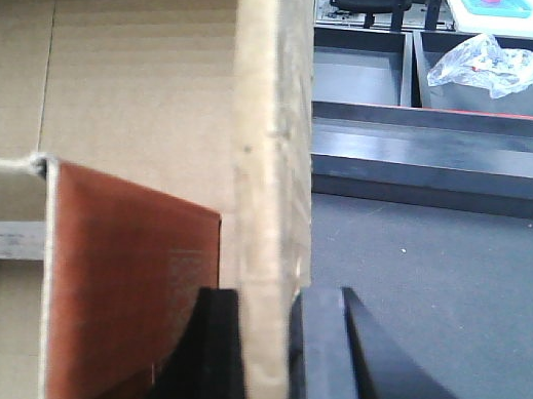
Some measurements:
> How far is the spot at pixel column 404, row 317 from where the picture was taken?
63.2cm
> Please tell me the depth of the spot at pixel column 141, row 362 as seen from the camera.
13.7cm
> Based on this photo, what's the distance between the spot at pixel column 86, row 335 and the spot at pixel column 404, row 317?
57.9cm
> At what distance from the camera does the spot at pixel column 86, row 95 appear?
29.4cm
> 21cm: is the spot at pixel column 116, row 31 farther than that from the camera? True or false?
true
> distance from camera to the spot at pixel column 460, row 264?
70.9cm
